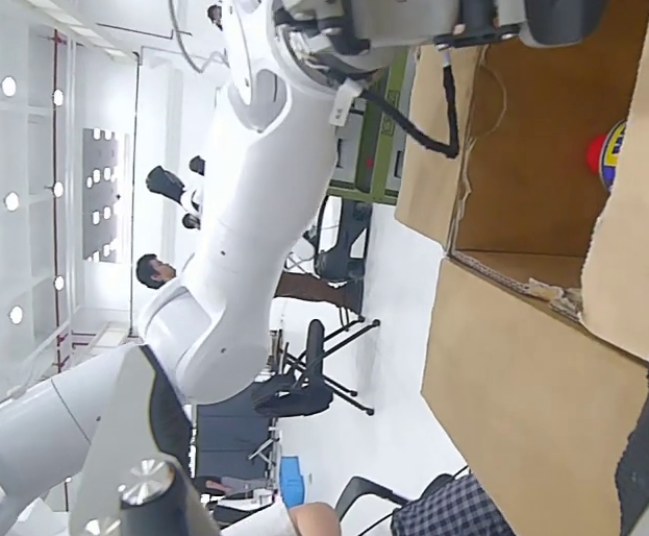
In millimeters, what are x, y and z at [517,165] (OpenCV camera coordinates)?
(143, -80, 364)

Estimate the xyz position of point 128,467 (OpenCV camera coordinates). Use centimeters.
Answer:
(-3.5, 3.5, 9.3)

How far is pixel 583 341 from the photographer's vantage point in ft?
0.687

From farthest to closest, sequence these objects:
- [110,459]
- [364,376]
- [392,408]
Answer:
[364,376]
[392,408]
[110,459]

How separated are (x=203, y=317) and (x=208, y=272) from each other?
0.144 ft

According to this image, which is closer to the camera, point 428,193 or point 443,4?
point 443,4

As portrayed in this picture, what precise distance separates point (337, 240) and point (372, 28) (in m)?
3.070

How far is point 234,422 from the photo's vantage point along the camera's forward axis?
4.600 m

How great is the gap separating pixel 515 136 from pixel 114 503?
1.151 feet

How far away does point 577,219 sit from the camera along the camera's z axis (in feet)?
1.248

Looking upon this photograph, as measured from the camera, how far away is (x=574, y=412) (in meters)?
0.214

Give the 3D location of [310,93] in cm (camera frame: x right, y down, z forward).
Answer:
(-0.8, -10.5, 31.6)

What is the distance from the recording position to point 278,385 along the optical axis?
119.35 inches

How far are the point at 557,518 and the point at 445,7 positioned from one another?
0.252 meters

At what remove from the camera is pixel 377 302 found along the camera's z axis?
9.985 ft

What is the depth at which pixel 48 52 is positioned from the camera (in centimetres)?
694.9

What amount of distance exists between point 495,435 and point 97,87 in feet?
23.980

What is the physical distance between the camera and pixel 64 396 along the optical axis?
0.490m

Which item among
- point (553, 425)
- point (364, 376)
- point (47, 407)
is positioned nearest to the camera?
point (553, 425)

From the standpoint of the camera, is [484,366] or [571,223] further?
[571,223]

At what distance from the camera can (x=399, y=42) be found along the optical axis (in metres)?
0.235

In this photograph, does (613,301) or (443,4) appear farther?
(443,4)

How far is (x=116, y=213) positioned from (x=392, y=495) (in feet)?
21.275
